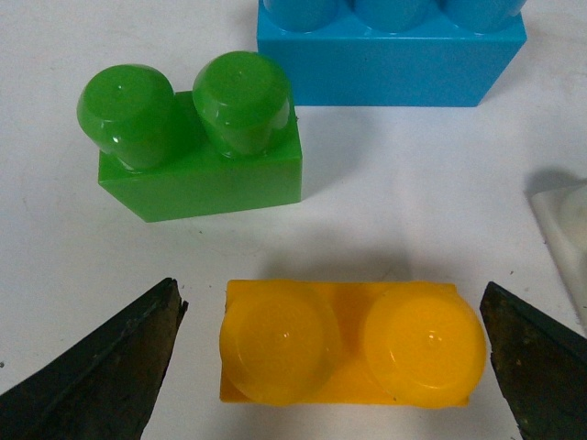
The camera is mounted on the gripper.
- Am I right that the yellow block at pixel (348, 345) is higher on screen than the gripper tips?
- No.
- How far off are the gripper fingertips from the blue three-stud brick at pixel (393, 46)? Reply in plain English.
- The blue three-stud brick at pixel (393, 46) is 9.2 centimetres away.
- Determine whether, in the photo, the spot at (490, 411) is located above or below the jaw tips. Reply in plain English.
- The spot at (490, 411) appears below the jaw tips in the photo.
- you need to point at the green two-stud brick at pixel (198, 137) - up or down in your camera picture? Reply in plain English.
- Shift up, then it points at the green two-stud brick at pixel (198, 137).
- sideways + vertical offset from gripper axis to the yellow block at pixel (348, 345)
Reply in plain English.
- Just 0.4 centimetres to the right and 0.4 centimetres down.
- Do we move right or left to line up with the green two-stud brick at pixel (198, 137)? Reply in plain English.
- Pretty sure it's left.
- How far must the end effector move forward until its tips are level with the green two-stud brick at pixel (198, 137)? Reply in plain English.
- About 3.0 centimetres, forward only.
